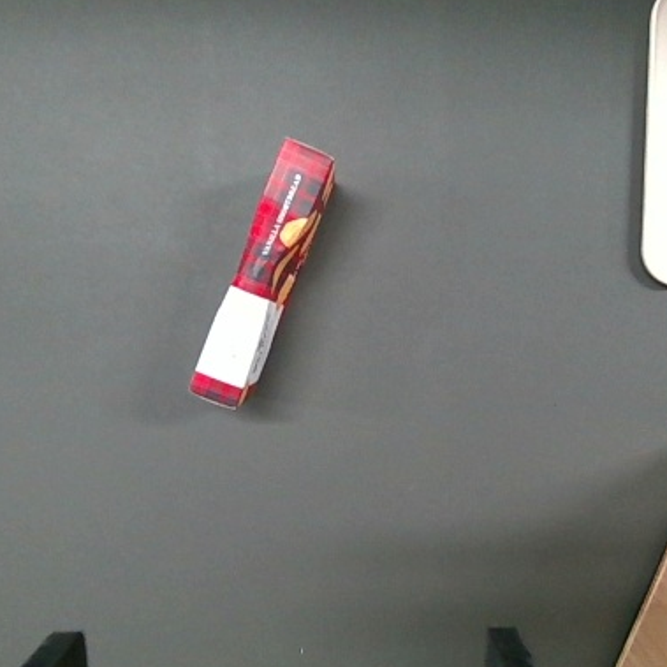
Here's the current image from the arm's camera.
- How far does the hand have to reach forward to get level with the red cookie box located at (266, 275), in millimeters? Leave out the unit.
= 381
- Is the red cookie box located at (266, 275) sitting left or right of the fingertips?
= left
